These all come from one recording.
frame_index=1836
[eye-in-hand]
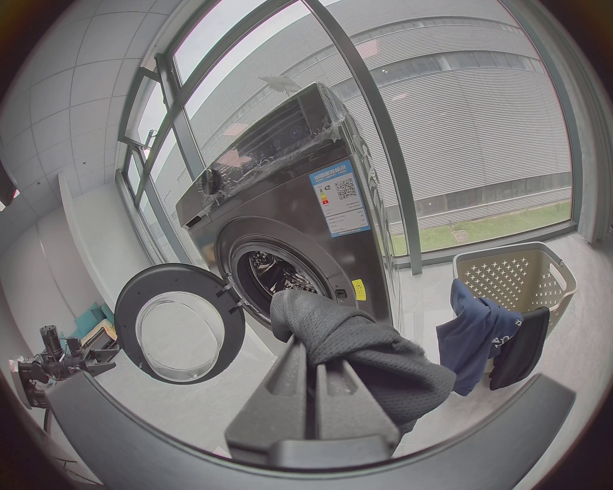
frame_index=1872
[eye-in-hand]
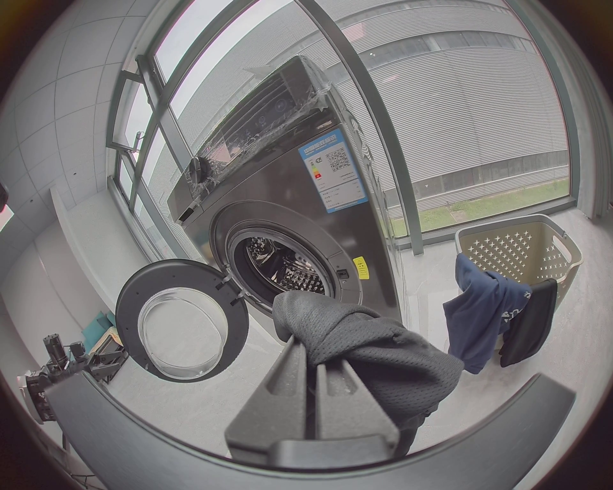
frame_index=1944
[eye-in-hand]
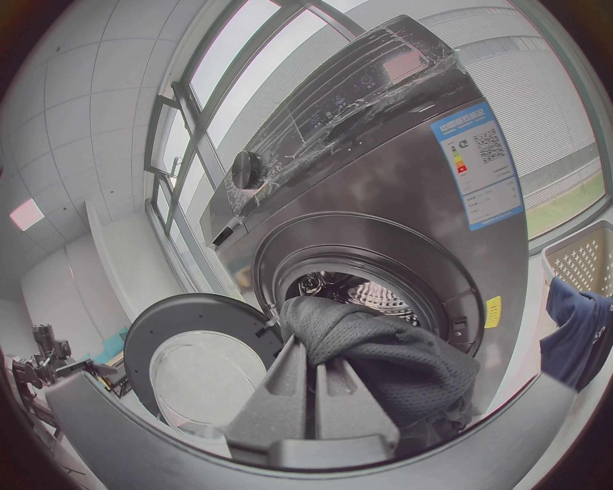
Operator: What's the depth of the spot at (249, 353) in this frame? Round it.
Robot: About 35 cm.
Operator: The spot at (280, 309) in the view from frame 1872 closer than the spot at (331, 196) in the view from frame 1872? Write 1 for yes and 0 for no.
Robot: 1
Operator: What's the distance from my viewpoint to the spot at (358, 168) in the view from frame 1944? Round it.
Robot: 16 cm or so.
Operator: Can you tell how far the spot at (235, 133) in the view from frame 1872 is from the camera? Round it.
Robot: It's 24 cm away.
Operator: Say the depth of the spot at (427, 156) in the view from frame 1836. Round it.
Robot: Its depth is about 71 cm.
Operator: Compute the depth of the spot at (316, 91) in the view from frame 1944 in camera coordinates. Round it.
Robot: It's 14 cm away.
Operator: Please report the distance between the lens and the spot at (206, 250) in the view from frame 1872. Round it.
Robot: The spot at (206, 250) in the view from frame 1872 sits about 51 cm away.
